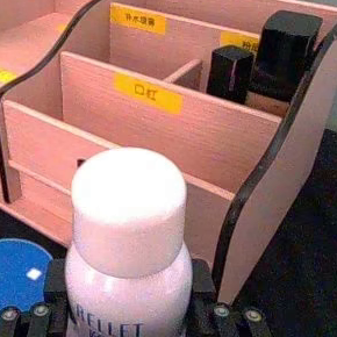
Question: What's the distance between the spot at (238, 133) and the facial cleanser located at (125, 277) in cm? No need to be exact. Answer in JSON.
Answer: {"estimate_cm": 15}

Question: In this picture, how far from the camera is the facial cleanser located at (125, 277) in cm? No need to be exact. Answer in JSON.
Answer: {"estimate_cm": 13}

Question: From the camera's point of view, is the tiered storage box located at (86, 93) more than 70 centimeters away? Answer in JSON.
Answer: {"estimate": false}

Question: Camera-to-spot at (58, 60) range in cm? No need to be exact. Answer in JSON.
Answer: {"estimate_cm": 31}

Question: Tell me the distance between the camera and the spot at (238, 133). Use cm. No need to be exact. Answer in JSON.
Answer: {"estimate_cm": 27}

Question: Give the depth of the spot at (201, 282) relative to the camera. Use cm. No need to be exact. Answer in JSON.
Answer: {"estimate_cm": 15}

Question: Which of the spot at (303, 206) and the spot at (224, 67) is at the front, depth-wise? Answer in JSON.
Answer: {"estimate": "spot at (224, 67)"}

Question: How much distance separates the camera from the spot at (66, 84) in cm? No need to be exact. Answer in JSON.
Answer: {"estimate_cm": 32}

